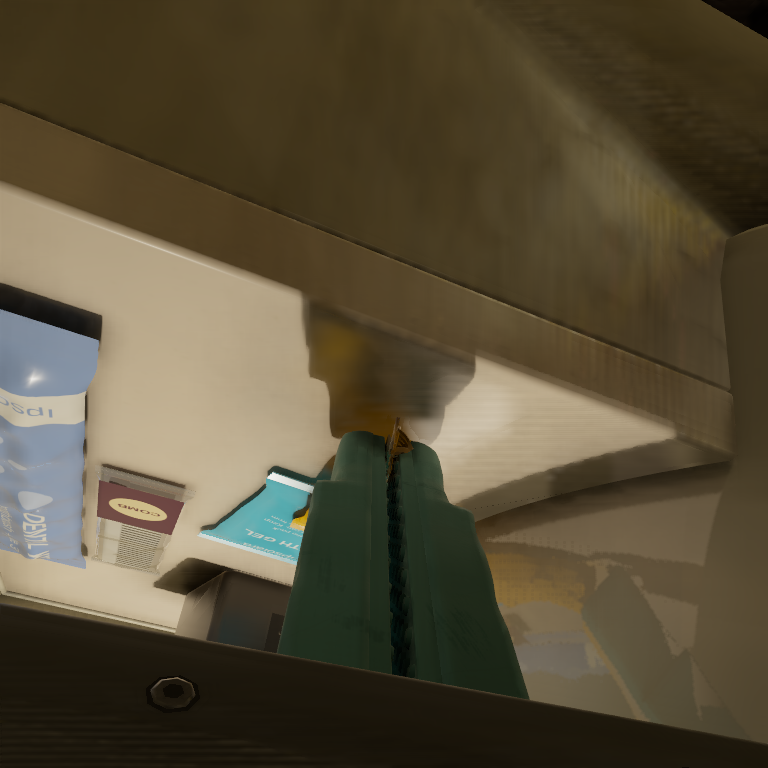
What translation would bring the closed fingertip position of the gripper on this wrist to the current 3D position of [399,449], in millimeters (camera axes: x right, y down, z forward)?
(4, -9, -17)

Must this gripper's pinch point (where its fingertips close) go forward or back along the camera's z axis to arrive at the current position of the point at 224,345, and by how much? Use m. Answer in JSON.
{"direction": "back", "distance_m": 0.025}

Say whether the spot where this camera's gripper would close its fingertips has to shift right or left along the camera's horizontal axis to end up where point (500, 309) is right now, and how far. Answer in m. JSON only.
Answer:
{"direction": "right", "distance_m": 0.028}

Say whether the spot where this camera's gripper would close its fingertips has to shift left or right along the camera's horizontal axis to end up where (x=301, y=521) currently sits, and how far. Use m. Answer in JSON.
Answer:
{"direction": "left", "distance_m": 0.027}

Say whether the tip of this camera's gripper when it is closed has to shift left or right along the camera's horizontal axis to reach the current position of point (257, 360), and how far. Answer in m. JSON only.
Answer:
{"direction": "left", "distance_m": 0.029}

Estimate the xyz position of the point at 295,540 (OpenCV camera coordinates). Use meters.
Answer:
(-0.033, 0.059, 0.262)

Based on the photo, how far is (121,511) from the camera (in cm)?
25.8

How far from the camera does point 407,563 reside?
0.120 m

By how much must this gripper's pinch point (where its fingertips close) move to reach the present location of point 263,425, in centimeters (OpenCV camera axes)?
(-3.3, -1.4, 0.8)

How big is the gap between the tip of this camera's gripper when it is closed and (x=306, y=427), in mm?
25

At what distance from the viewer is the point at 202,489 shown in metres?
0.243

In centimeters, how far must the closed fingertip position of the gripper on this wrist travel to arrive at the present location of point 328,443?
2.1

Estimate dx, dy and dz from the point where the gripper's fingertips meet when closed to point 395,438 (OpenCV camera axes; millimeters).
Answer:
(3, -12, -16)

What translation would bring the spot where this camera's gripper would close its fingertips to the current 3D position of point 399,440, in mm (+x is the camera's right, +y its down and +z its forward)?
(4, -11, -13)

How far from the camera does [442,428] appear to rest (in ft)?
0.584

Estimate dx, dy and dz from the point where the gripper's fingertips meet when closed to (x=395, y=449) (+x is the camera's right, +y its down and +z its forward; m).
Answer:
(0.003, -0.009, -0.017)

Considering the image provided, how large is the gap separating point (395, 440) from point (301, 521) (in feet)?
0.252

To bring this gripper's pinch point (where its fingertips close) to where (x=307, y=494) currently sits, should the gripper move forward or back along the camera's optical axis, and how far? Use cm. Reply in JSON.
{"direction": "forward", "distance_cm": 4.1}
